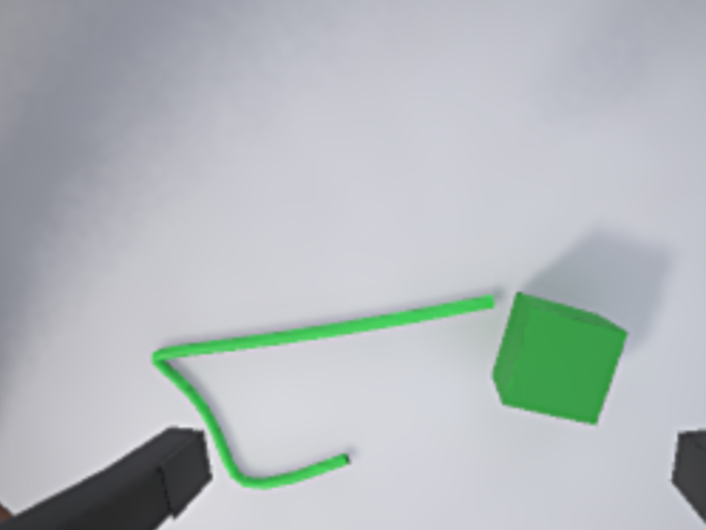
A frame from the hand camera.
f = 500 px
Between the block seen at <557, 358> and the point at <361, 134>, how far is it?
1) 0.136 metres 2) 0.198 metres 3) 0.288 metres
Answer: 1
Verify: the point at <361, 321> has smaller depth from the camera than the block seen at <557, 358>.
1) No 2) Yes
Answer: 1
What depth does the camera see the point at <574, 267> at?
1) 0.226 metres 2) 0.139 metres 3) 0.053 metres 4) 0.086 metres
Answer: 1
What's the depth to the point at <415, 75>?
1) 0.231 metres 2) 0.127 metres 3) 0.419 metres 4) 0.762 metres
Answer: 1
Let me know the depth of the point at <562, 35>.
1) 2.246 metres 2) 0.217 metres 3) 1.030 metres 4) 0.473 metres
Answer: 2
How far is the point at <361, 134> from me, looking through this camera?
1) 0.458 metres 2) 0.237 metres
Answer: 2
